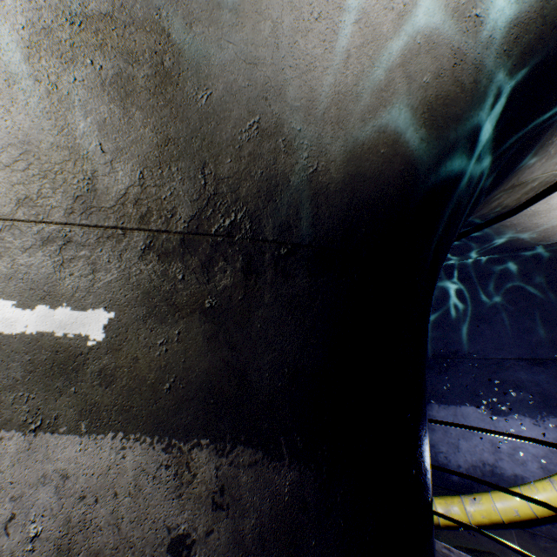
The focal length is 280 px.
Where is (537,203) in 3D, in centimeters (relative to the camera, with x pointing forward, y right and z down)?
(328, 305, -89)

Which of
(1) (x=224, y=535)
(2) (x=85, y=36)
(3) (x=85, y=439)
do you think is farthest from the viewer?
(2) (x=85, y=36)

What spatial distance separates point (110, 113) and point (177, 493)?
66.5 inches

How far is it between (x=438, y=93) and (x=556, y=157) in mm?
2147

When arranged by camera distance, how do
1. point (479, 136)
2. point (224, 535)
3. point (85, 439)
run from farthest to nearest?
1. point (479, 136)
2. point (85, 439)
3. point (224, 535)

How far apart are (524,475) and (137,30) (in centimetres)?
766

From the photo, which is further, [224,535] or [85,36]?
[85,36]

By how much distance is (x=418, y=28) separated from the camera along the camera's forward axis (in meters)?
1.29

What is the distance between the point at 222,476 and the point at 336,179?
4.65ft

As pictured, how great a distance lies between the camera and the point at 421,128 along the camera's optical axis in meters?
1.47

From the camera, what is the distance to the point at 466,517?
4.71 metres

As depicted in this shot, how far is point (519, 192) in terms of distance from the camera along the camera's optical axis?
316 cm

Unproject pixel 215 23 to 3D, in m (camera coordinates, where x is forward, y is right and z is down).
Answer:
(1.22, -0.28, -1.12)

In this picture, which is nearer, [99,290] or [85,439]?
[85,439]

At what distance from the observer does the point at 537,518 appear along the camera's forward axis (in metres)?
4.59

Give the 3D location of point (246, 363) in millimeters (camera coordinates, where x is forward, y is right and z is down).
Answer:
(1248, -142, 380)

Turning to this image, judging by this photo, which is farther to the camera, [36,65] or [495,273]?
[495,273]

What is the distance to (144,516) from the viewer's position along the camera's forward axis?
3.52 ft

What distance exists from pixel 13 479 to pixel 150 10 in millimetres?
2020

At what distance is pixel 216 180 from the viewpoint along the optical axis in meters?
1.35

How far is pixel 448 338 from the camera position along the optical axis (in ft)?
19.9

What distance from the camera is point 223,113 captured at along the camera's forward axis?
51.6 inches

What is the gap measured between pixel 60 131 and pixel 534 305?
22.3 ft
